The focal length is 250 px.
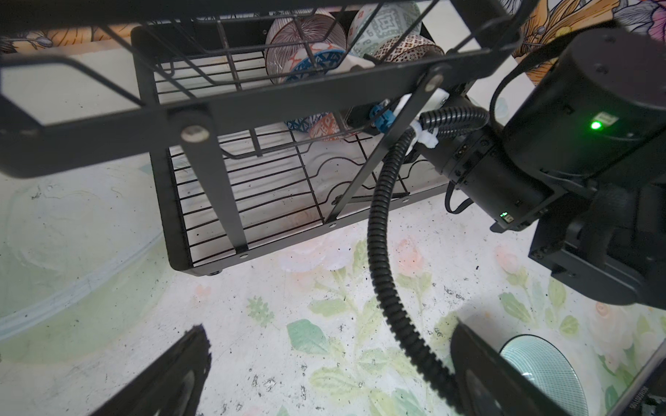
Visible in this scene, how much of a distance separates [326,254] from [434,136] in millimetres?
196

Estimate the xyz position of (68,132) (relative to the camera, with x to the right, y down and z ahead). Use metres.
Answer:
(-0.072, -0.019, 0.066)

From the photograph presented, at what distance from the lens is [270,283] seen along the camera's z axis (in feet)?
0.966

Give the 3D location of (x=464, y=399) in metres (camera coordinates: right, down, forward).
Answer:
(0.047, 0.064, 0.091)

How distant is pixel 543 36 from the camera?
0.535m

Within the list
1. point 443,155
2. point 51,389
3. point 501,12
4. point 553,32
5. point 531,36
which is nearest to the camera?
point 501,12

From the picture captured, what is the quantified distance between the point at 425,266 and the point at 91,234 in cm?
40.2

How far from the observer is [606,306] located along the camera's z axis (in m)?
0.386

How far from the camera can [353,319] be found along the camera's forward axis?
302mm

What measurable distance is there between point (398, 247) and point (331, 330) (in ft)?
0.439

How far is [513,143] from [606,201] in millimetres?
58

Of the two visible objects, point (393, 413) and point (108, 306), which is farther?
point (393, 413)

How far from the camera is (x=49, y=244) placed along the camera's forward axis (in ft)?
0.853

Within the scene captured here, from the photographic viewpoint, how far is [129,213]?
11.22 inches

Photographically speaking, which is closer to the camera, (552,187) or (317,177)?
(552,187)

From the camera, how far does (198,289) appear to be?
10.91 inches

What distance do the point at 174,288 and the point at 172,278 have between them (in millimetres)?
11

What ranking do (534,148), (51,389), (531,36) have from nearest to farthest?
(534,148) → (51,389) → (531,36)

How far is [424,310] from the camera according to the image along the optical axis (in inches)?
12.76

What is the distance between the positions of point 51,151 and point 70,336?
0.280 metres

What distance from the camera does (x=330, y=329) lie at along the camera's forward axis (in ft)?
0.963

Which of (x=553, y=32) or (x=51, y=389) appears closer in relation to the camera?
(x=51, y=389)

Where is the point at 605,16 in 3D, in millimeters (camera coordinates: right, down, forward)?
(502, -329, 449)
